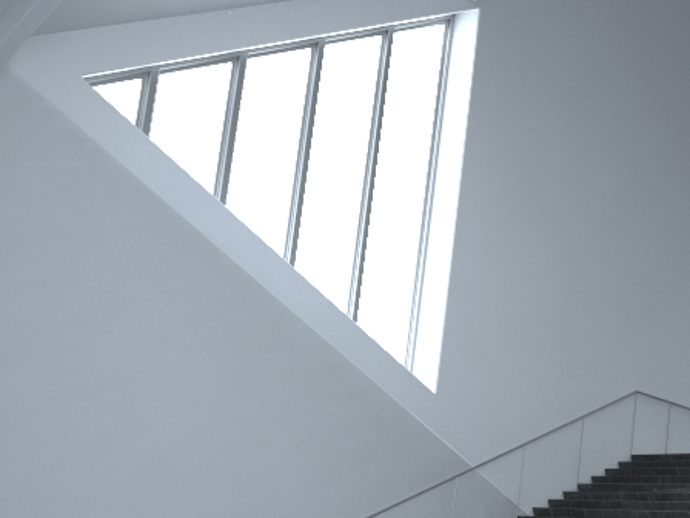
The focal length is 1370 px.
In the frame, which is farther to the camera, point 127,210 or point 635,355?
point 635,355

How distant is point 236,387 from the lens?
16.8 metres

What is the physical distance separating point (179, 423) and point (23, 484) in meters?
2.10

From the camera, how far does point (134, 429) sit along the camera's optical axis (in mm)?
15692

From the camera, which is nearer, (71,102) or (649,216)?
(71,102)

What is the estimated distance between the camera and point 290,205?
18.4 metres

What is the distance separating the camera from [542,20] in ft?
71.4

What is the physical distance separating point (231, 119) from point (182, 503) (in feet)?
16.1

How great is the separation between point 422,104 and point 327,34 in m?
2.54

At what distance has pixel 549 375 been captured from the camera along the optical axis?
2132 centimetres

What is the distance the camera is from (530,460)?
821 inches

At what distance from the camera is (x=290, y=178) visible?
18.5m

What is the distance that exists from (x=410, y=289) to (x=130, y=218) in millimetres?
5432

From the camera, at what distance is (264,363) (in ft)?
56.2

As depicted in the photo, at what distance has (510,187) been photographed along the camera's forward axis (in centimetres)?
2091

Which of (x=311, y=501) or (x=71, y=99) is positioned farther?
(x=311, y=501)

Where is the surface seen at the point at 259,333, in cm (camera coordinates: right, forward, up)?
(-104, 1710, -93)

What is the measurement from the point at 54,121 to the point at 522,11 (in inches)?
348

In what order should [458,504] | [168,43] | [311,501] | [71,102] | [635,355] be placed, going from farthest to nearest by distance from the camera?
[635,355] → [458,504] → [311,501] → [168,43] → [71,102]

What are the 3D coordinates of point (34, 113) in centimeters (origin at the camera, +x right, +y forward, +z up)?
(-326, 1510, 153)

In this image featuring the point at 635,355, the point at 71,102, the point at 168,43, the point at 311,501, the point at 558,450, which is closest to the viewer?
the point at 71,102

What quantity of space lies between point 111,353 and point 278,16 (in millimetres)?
4967

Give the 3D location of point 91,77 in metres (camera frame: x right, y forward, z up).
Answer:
(-2.87, 16.25, 2.06)
